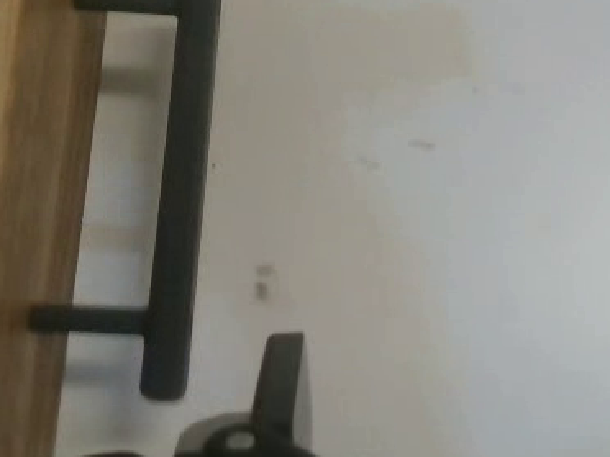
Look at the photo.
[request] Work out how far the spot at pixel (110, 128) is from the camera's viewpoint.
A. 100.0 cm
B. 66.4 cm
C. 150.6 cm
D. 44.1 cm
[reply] D. 44.1 cm
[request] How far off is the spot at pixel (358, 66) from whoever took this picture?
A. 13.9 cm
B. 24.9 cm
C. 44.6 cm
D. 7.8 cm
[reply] C. 44.6 cm
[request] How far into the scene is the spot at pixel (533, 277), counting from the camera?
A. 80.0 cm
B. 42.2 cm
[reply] B. 42.2 cm
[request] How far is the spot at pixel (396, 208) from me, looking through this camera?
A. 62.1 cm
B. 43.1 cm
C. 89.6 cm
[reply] B. 43.1 cm
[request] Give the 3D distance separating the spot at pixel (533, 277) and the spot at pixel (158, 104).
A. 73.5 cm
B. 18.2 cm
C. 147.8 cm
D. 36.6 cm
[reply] B. 18.2 cm
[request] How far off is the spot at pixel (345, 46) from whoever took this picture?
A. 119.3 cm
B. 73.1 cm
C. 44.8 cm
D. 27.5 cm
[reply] C. 44.8 cm
